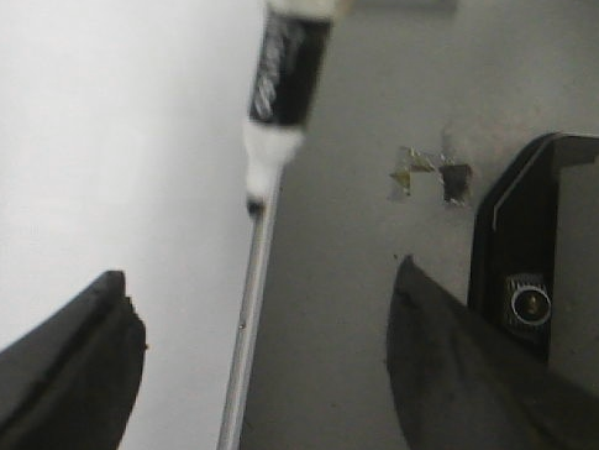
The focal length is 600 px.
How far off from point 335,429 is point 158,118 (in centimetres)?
83.1

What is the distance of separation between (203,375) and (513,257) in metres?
0.644

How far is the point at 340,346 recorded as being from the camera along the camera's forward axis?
3.543 ft

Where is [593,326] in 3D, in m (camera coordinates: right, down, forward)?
(0.337, 0.115, 0.732)

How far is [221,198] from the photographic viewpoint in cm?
40.0

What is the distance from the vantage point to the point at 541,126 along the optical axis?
1.070 meters

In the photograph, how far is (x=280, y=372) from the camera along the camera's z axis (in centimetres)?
108.6

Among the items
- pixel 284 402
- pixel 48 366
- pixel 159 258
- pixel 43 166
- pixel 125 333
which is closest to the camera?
pixel 48 366

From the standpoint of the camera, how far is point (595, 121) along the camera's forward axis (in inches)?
41.65

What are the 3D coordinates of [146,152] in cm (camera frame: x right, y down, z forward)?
(-9.0, -4.3, 35.2)

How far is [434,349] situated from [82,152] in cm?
26.6

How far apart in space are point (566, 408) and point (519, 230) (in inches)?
35.36

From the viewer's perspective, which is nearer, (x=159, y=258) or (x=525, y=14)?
(x=159, y=258)

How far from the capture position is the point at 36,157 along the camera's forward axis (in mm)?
301

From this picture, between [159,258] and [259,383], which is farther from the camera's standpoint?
[259,383]

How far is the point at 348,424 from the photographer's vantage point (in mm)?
1064

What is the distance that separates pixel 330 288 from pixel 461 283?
8.77 inches

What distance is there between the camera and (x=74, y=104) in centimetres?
31.4

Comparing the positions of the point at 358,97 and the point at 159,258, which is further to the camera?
the point at 358,97

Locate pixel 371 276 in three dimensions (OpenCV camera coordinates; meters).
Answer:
(0.126, 0.089, 1.087)

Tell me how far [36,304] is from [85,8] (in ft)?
0.519

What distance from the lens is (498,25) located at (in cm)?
109.6

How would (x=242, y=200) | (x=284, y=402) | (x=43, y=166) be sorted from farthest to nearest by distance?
(x=284, y=402), (x=242, y=200), (x=43, y=166)
